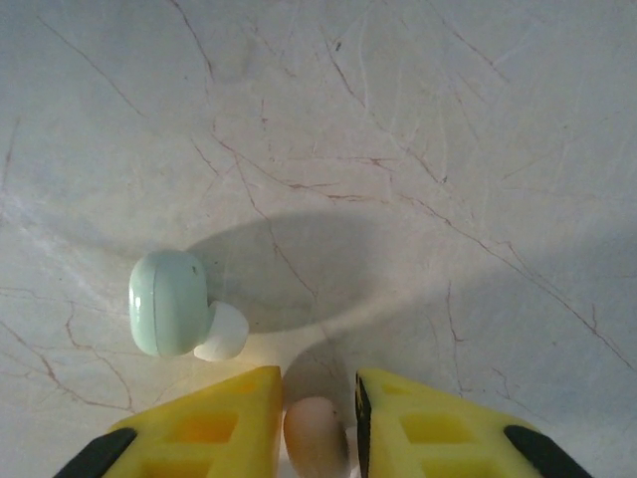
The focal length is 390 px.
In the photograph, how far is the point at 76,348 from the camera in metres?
0.085

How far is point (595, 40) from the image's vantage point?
0.087 m

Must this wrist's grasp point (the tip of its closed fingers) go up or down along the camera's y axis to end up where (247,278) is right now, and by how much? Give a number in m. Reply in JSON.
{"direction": "up", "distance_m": 0.027}

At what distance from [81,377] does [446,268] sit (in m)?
0.087

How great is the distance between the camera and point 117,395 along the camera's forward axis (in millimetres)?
88

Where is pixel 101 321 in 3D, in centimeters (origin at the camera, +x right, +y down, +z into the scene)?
(-4.6, 1.7, 8.4)

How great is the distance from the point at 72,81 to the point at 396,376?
8.8 centimetres

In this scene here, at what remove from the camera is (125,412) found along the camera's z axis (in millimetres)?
90

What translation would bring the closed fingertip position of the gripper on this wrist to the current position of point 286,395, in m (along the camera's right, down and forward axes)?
(-0.008, 0.003, 0.002)

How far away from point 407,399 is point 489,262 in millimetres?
42

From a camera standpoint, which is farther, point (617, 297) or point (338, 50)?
point (617, 297)

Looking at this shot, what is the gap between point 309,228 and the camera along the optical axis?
0.087 meters

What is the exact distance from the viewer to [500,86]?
86mm

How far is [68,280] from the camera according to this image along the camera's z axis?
0.081 m

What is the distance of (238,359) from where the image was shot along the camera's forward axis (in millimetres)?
91

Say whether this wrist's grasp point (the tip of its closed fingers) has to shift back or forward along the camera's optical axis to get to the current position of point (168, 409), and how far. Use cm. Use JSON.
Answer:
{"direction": "back", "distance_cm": 2.3}

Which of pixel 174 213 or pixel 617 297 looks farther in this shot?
pixel 617 297

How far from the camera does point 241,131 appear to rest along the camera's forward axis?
0.080m

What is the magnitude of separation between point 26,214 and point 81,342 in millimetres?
29

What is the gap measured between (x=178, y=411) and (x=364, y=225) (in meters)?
0.053

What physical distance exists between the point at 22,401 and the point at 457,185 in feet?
0.356

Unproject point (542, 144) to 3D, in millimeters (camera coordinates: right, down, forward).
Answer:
(54, -22, 91)

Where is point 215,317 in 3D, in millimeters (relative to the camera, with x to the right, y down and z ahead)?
(-20, 15, 78)

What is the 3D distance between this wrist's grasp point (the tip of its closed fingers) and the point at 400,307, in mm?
27

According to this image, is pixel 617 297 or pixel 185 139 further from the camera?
pixel 617 297
